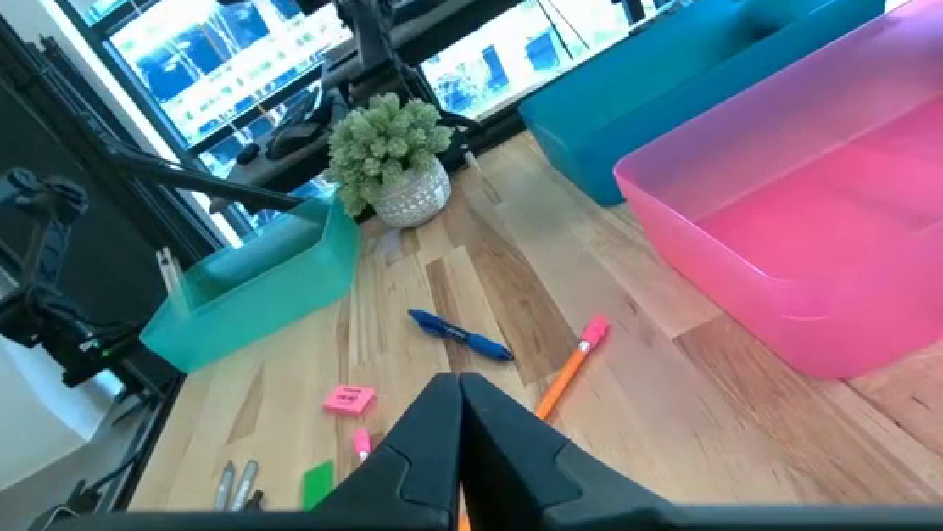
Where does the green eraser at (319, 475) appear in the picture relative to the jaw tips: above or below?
In the picture, the green eraser at (319, 475) is below the jaw tips.
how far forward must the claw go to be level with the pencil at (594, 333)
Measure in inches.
Around 8.6 inches to go.
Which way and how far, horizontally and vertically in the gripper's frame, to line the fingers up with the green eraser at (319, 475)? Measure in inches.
Move 3.0 inches to the left and 7.4 inches down.
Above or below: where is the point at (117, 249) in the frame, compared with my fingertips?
The point at (117, 249) appears above the fingertips in the frame.
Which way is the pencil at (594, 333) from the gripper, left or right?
Right, as far as I can tell.
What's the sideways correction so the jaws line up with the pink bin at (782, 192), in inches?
9.2 inches to the right, approximately.
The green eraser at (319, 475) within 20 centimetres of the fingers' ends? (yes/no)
No.
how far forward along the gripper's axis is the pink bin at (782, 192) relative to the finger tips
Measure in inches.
10.5 inches along the approach axis.
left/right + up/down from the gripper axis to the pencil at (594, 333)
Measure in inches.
In the gripper's own frame, pointing the fingers straight at the pencil at (594, 333) calls for a shift of 4.0 inches to the right and 3.2 inches down.
